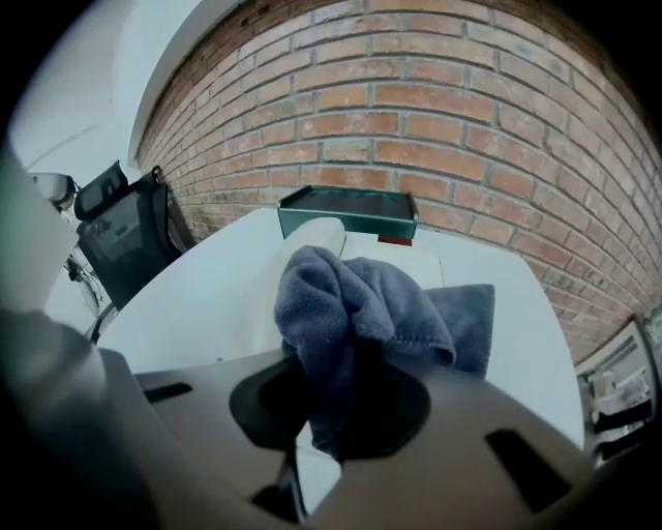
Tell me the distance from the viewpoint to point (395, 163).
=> 0.280 meters.
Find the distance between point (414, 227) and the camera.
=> 0.215 meters.
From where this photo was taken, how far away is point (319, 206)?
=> 0.271 meters.
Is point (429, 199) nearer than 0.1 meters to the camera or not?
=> No.
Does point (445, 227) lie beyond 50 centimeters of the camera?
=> No.
